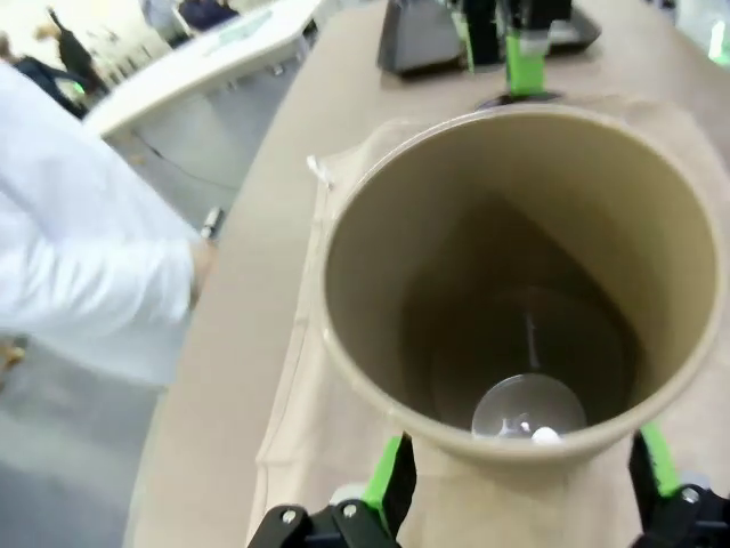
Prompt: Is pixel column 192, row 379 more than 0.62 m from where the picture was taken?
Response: no

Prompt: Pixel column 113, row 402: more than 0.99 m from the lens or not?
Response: yes

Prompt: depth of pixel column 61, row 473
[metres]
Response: 1.35 m

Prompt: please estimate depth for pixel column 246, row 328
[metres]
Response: 0.30 m

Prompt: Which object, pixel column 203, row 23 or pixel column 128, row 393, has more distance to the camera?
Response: pixel column 203, row 23

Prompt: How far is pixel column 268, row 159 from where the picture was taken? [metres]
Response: 0.43 m

